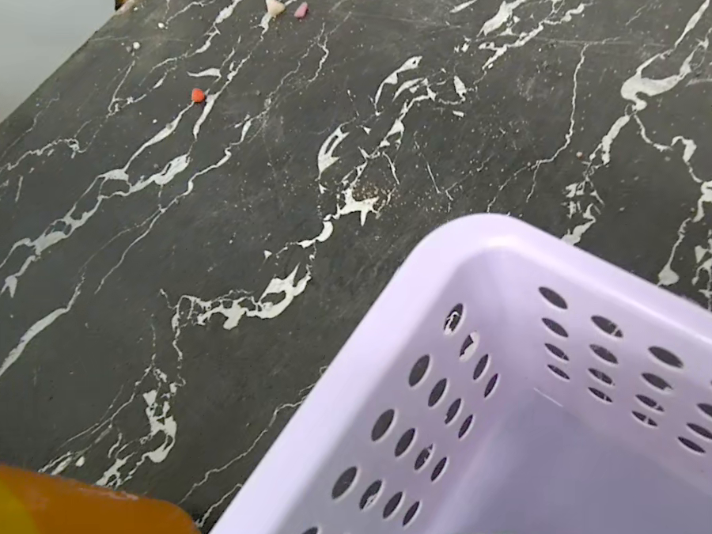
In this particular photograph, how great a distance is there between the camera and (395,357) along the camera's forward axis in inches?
4.61

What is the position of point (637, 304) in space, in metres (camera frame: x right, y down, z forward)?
(0.058, 0.007, 0.101)

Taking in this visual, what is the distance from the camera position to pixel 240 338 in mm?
243

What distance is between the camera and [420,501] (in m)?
0.155

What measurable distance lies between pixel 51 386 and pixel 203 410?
0.262 ft

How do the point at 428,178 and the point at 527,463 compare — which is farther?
the point at 428,178

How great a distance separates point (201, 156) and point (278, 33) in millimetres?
84

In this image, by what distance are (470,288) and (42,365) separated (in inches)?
8.95

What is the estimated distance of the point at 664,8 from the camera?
0.243 m

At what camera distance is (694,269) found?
0.178 metres

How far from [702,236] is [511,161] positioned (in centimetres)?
8.7

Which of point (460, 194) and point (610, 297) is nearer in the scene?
point (610, 297)

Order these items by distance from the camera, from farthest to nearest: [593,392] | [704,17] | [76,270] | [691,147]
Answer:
[76,270] → [704,17] → [691,147] → [593,392]

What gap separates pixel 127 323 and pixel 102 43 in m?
0.203

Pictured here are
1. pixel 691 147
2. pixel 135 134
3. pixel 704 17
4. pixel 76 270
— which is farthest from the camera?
pixel 135 134

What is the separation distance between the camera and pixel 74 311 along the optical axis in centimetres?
28.8

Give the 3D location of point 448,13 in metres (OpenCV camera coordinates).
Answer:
(0.053, -0.126, 0.295)

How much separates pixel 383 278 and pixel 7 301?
0.194 m

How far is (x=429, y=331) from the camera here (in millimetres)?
123

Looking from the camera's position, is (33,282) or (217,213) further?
(33,282)

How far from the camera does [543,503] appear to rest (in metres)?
0.158

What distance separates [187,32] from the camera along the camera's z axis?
36.9 cm

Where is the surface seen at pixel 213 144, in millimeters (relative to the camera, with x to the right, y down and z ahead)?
(-69, -57, 311)
